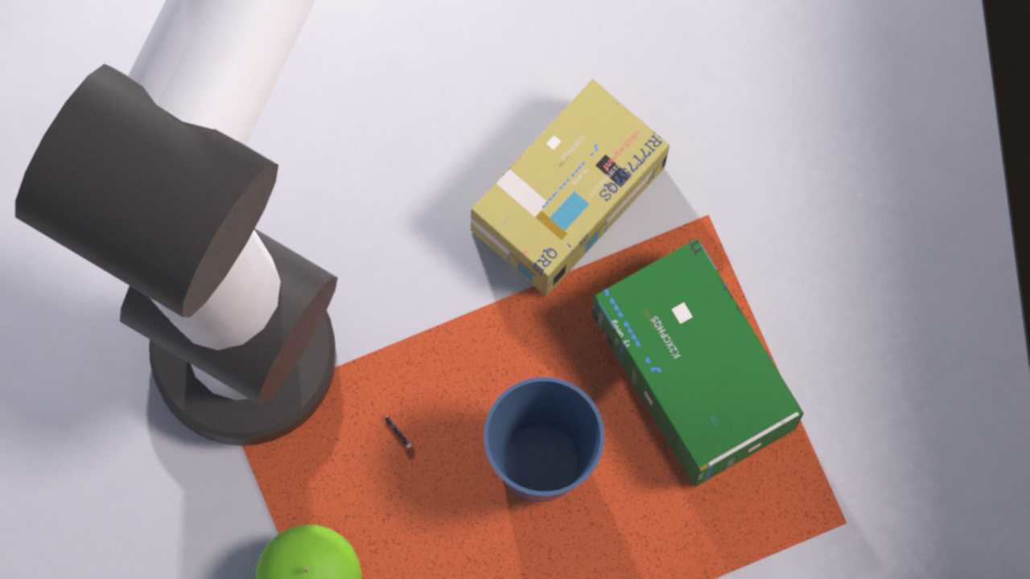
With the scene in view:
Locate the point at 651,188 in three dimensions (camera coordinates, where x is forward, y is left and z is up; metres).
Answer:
(2.755, -0.104, 0.077)

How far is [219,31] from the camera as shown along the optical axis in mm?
2100

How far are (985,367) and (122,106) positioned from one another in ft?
2.934

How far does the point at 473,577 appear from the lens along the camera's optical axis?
105.70 inches

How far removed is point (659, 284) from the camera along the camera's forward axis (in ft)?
8.760

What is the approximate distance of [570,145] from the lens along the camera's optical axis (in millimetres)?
2691

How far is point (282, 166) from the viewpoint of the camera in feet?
9.036

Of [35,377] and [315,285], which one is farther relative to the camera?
[35,377]

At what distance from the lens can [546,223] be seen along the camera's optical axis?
2.678m

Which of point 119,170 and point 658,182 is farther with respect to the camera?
point 658,182

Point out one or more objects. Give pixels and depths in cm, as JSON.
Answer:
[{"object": "box", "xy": [696, 362], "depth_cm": 265.7}]

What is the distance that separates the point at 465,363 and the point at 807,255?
0.894 ft

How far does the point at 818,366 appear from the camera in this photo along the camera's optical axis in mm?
2727

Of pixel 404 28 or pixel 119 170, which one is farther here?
pixel 404 28

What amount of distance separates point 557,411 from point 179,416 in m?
0.280

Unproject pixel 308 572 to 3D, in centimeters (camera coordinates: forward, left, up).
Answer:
(261.2, 14.9, -20.4)

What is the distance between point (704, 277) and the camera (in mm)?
2672

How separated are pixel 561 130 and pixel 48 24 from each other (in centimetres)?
40.9
